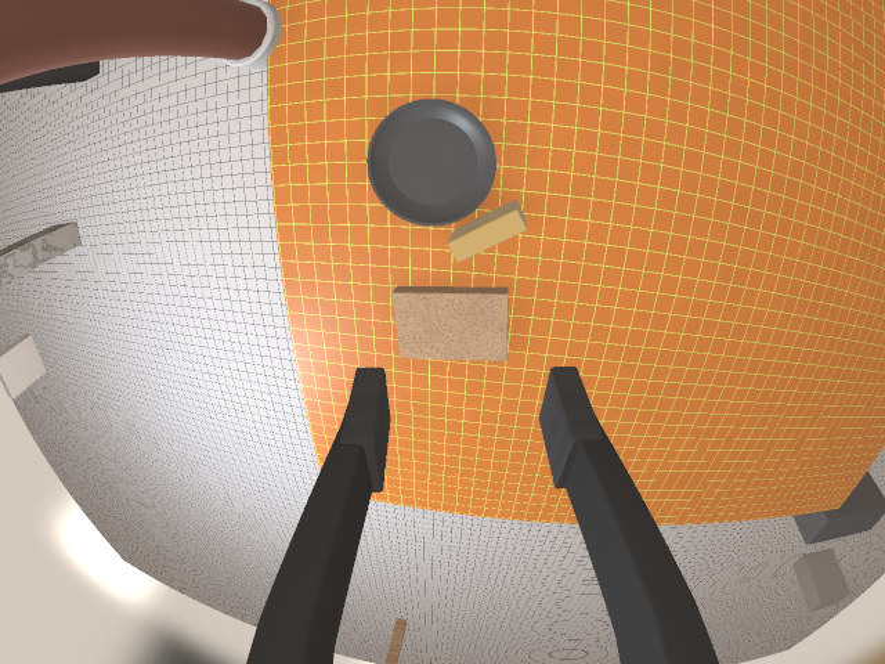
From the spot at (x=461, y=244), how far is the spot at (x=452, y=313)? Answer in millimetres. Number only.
106
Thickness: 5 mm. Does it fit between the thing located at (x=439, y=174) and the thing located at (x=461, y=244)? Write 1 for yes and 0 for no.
1
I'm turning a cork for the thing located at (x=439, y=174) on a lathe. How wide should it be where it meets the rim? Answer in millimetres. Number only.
133
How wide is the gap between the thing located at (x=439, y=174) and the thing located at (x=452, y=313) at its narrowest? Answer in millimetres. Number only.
79
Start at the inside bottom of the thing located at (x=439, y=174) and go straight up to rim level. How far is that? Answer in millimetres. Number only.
14
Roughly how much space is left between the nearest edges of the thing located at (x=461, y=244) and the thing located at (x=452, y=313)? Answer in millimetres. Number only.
50
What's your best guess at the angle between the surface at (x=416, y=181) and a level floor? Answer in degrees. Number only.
0
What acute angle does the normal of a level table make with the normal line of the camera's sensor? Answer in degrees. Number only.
30
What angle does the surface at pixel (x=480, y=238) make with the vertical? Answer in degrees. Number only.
89
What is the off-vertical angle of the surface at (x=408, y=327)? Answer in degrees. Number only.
90
